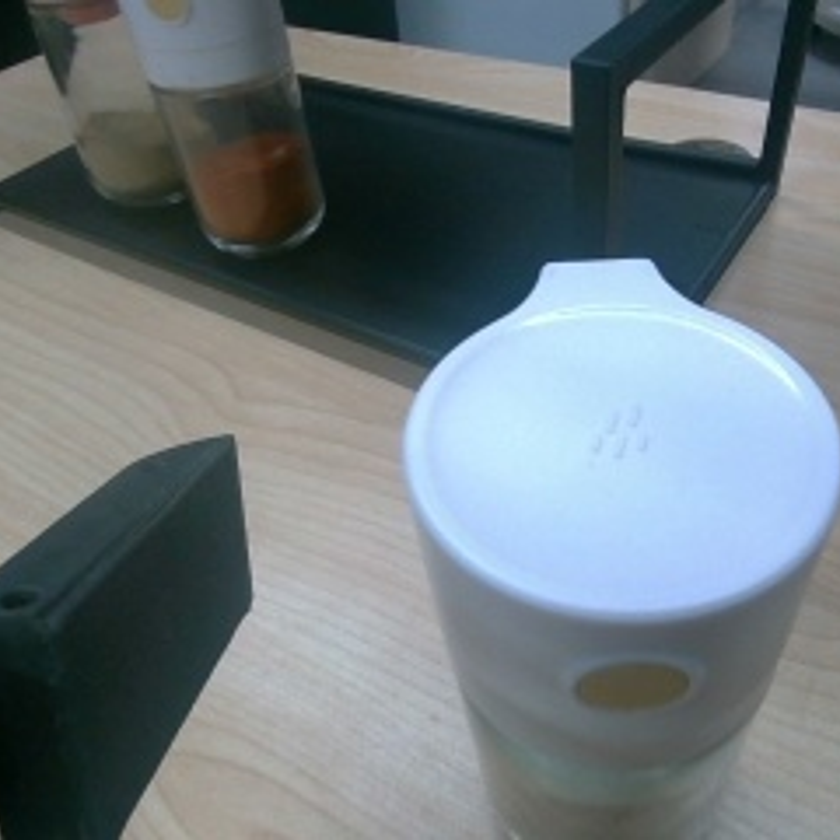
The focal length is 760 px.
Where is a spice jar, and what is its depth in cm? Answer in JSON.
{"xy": [215, 43], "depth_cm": 31.8}
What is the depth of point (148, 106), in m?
0.41
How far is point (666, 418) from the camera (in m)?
0.12
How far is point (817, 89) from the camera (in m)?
1.94
